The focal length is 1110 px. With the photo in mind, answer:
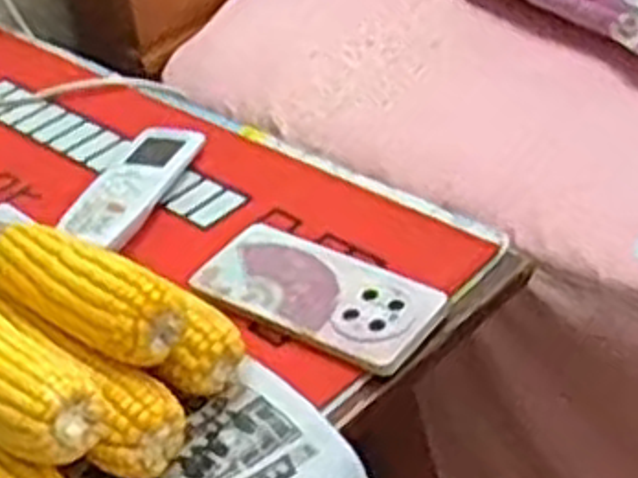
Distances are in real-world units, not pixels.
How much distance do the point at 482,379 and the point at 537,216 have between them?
166mm

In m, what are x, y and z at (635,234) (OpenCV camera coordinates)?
(0.245, -0.003, 0.855)

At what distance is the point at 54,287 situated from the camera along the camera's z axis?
24.71 inches

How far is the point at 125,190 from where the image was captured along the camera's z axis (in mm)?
799

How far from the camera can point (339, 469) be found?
2.014 ft

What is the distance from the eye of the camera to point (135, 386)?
23.56 inches

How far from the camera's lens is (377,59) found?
1080mm

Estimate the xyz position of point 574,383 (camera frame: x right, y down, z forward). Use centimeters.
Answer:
(21.0, 11.9, 90.4)

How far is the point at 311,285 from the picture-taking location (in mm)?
712

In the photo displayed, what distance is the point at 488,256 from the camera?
29.14 inches

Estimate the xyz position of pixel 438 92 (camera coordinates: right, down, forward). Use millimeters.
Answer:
(111, -134, 1033)

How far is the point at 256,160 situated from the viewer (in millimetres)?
853

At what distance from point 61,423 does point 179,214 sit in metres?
0.305

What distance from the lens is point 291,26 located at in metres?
1.102

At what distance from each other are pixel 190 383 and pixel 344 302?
0.115 meters

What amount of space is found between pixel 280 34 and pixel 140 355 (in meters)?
0.567

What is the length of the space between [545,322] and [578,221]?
0.085 meters

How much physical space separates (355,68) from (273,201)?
31.3cm
